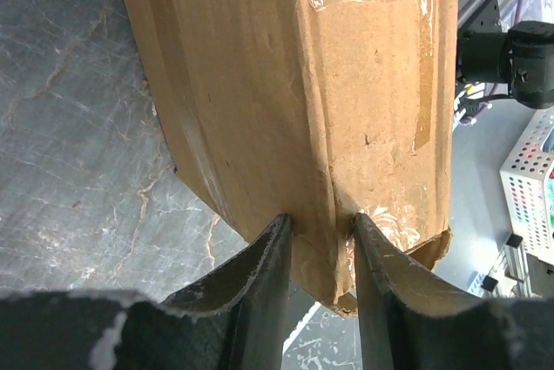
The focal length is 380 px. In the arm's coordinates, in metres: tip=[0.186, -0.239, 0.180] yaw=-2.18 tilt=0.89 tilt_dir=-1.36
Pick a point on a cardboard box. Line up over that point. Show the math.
Cardboard box: pixel (297, 52)
Going straight down, the gripper lands at: (206, 165)
Gap right in the image ≈ -0.018 m (measured parallel to the ground, though from here the point appears right of the landing spot)
Gap up in the image ≈ 0.062 m
Image right, in the arm's axes = (cos(yaw), sin(yaw)) = (cos(-2.18), sin(-2.18)) = (-0.572, -0.820)
Image up, in the arm's axes = (-sin(yaw), cos(yaw)) = (0.820, -0.572)
Move = gap right · image right + gap up · image up = -0.018 · (-0.572, -0.820) + 0.062 · (0.820, -0.572) = (0.061, -0.021) m
Target = tip + move = (0.186, -0.239) + (0.061, -0.021) = (0.247, -0.260) m
Length of the move = √(0.061² + (-0.021)²) = 0.065 m
Lined up to begin with (within 0.02 m)? 0.065 ≥ 0.02, so no
